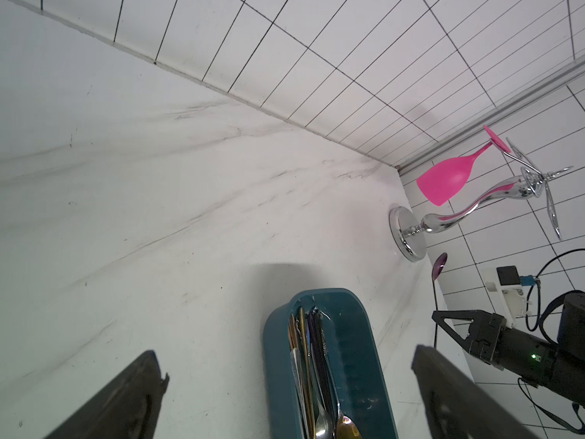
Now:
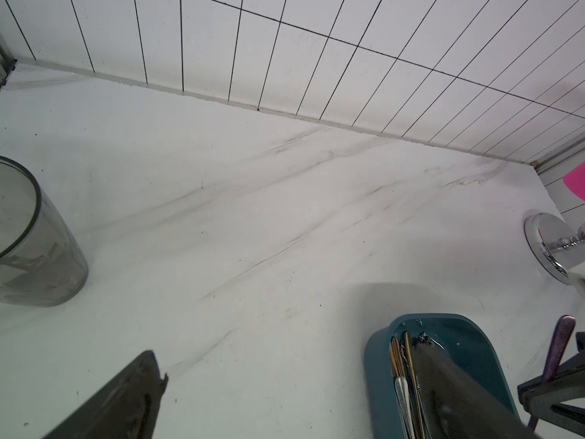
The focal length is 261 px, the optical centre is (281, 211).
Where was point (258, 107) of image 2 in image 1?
[154, 60]
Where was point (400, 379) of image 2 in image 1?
[294, 350]
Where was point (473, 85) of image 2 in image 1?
[364, 92]
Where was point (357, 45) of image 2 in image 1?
[273, 22]
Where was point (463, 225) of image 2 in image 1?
[348, 213]
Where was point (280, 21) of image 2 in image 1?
out of view
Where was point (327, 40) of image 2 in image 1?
[242, 5]
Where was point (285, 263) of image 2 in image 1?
[183, 243]
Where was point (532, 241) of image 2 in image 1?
[393, 228]
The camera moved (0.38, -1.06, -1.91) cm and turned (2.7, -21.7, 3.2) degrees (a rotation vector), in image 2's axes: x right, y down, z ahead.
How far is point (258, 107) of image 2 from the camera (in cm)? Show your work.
In image 1: (154, 60)
Lens distortion: small, but non-square pixels can throw off triangulation
Depth by eye ~ 45.1 cm
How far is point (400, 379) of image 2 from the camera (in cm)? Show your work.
In image 1: (294, 350)
Lens distortion: small, but non-square pixels can throw off triangulation
Depth by eye ~ 32.0 cm
